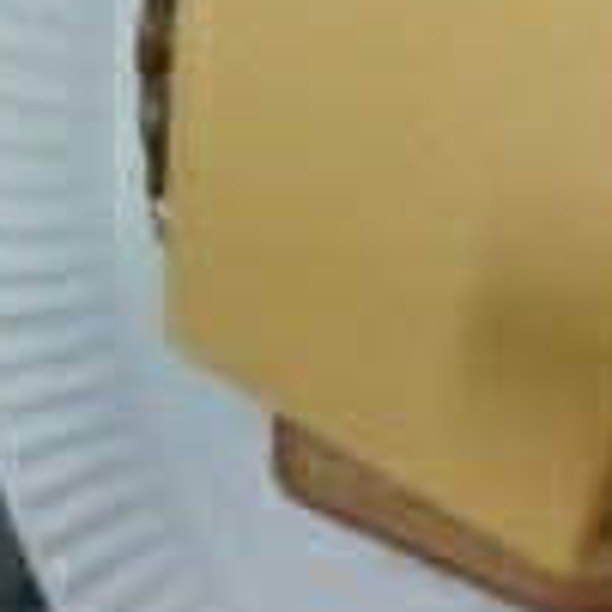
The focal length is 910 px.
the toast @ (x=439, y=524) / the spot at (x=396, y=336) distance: 27 millimetres.
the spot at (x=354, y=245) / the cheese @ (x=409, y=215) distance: 8 millimetres.
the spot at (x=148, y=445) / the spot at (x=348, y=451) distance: 75 millimetres.
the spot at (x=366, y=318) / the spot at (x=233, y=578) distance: 81 millimetres.
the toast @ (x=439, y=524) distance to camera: 113 millimetres.
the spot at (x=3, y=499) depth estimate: 223 millimetres.
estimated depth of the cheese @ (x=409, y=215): 97 millimetres.
